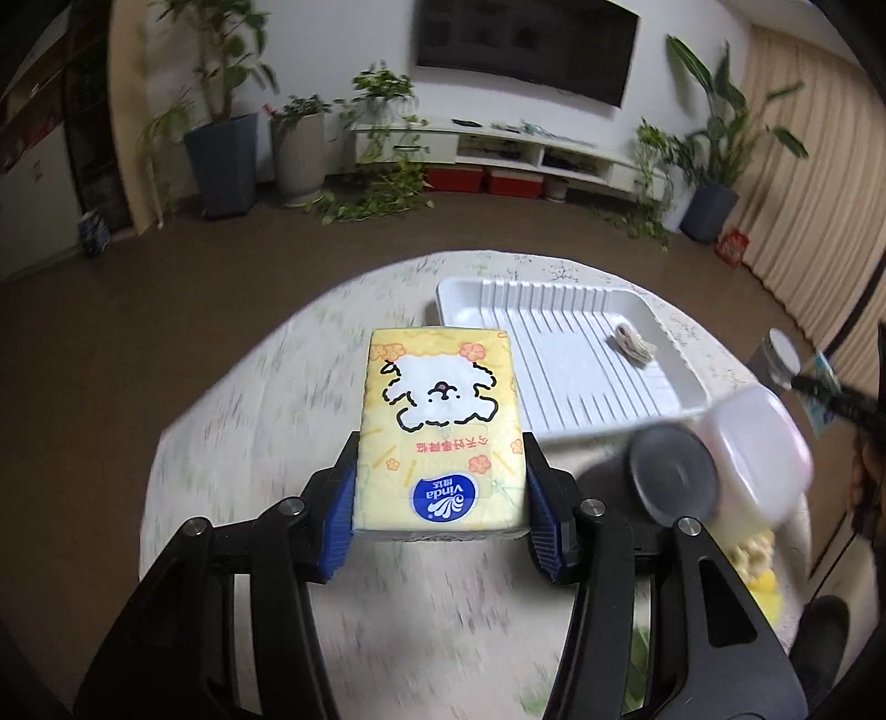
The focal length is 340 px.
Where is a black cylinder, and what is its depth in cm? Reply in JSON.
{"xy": [673, 479], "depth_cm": 12.5}
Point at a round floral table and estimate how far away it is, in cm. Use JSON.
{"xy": [233, 421], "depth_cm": 24.2}
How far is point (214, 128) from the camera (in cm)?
107.1
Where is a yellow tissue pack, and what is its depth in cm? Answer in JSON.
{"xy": [441, 432], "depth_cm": 10.3}
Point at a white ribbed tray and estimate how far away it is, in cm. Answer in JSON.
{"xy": [560, 360], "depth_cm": 33.2}
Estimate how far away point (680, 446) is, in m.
0.138
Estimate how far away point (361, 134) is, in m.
1.345
